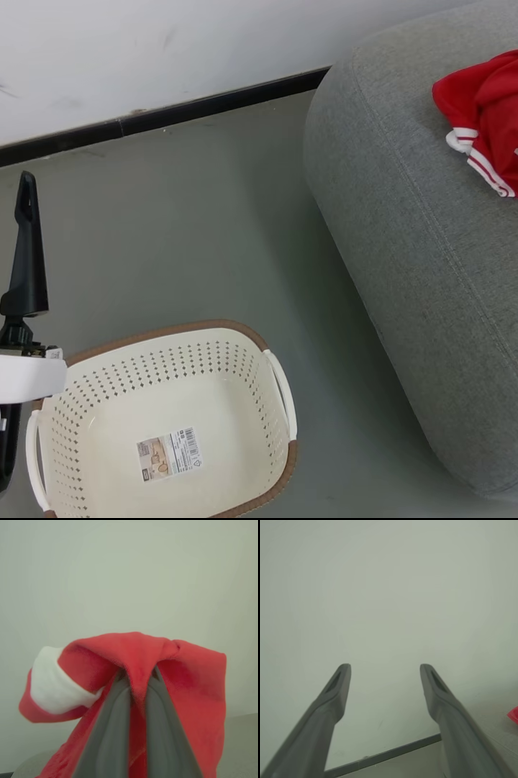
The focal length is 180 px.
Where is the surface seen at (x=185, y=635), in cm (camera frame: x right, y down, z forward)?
(23.9, -5.9, 74.7)

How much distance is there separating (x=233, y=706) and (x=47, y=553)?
1053 millimetres

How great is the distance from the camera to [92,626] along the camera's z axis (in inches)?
25.75

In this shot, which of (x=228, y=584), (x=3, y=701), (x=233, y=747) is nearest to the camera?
(x=233, y=747)

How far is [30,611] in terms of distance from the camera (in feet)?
1.955

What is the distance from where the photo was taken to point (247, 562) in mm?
742

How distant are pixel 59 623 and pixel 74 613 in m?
0.063

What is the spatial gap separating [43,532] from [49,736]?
0.736m

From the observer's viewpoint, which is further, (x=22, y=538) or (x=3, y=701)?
(x=3, y=701)

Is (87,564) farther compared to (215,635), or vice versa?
(215,635)

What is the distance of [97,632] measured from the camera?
661 millimetres

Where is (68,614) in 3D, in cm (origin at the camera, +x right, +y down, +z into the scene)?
(-21.0, -12.0, 62.6)

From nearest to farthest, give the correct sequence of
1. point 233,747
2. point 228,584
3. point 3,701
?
point 233,747, point 3,701, point 228,584

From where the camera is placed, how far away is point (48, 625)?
619 mm

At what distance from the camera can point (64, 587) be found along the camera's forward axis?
1.977 feet

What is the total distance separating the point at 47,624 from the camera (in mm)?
617

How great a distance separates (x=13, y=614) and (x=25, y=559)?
17.5cm

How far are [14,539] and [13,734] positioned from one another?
0.686 m

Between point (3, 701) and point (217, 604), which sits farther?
point (217, 604)

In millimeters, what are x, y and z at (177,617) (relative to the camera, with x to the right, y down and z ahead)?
(196, -126, 723)

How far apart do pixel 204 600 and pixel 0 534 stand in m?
0.734

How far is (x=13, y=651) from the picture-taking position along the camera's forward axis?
60.9cm

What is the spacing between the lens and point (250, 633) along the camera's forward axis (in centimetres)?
82.5
